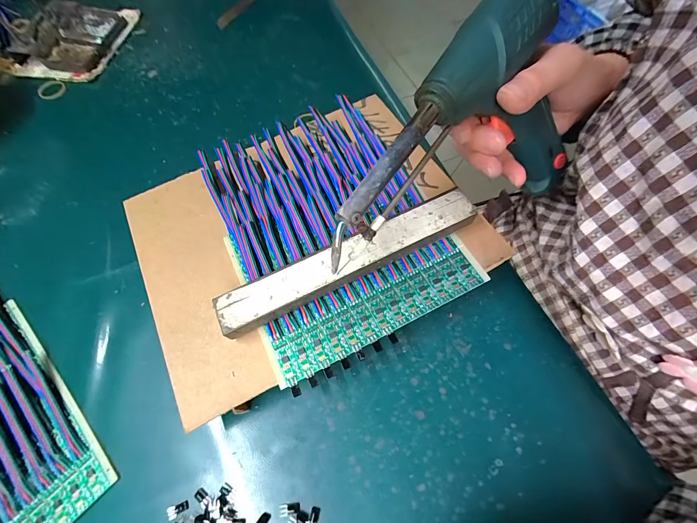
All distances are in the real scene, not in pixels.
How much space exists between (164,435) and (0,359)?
0.150 meters

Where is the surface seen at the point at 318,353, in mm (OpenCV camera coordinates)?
(-20, 63, 219)

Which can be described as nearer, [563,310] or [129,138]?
[563,310]

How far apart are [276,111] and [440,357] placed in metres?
0.329

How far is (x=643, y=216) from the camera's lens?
18.6 centimetres

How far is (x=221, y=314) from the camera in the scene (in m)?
0.214

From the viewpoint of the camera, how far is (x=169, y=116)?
386mm

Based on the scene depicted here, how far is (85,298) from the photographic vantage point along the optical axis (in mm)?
287

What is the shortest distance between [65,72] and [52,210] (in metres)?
0.217

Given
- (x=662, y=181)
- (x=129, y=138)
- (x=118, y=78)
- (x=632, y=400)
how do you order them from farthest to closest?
1. (x=118, y=78)
2. (x=129, y=138)
3. (x=632, y=400)
4. (x=662, y=181)

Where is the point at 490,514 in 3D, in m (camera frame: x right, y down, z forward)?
(0.089, 0.159, 0.202)

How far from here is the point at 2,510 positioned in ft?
0.713

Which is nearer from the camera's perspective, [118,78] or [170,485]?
[170,485]

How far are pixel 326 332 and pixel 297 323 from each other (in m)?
0.022

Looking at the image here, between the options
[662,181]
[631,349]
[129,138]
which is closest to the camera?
[662,181]

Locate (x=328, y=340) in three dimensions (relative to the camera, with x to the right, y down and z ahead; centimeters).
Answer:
(-1.4, 5.5, 22.2)

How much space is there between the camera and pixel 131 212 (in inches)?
11.12

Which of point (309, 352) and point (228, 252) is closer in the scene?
point (309, 352)

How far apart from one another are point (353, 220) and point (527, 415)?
18.5 cm

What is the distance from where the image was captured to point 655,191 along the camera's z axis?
0.580 feet

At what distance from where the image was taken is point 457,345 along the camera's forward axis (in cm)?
25.0

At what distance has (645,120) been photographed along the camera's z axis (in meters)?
0.182

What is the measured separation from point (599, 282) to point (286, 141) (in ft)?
0.891
